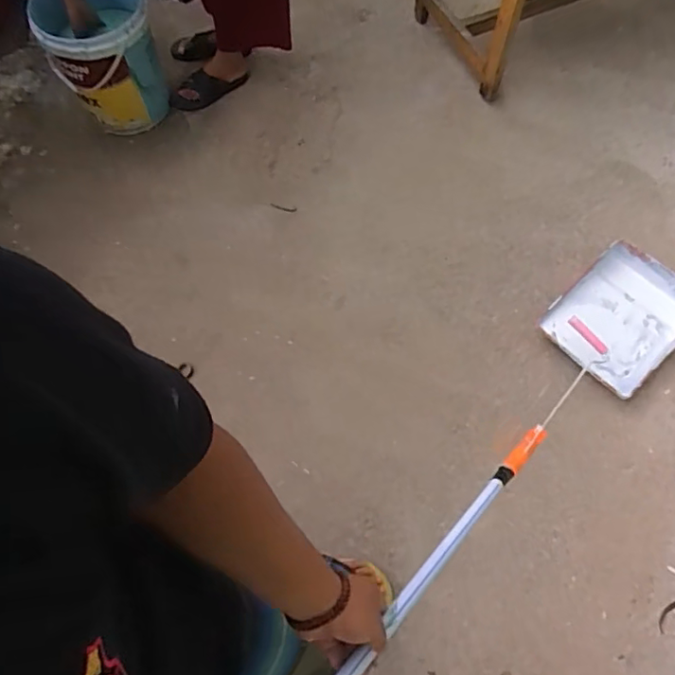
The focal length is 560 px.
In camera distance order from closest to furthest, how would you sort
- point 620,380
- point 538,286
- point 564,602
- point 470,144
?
point 564,602 → point 620,380 → point 538,286 → point 470,144

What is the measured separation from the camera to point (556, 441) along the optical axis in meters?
1.326

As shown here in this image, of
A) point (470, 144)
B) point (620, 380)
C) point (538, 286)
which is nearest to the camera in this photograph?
point (620, 380)

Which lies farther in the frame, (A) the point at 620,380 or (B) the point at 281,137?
(B) the point at 281,137

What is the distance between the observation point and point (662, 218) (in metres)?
1.580

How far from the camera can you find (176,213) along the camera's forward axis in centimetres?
169.1

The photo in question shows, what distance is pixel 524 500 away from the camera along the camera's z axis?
4.244ft

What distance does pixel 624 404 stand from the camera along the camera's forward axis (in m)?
1.374

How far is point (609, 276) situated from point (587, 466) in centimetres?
51.2

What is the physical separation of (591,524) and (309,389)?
72.7 cm

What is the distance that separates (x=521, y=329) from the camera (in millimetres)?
1470

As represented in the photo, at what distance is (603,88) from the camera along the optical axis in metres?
1.826

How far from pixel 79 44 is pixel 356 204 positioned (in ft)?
2.830

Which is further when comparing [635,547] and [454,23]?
[454,23]

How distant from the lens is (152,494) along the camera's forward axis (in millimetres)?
317

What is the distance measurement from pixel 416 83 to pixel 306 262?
0.802 metres

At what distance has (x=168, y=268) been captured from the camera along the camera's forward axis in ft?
5.279

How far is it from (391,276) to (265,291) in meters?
0.353

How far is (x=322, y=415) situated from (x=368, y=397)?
0.127m

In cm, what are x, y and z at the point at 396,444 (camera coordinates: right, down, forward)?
(14.4, 26.0, 138.4)

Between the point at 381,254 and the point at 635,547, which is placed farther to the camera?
the point at 381,254

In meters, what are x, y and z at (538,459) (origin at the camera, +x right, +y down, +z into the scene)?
(0.467, 0.283, 1.314)

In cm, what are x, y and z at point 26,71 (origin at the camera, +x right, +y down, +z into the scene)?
(-103.0, -88.1, 182.7)
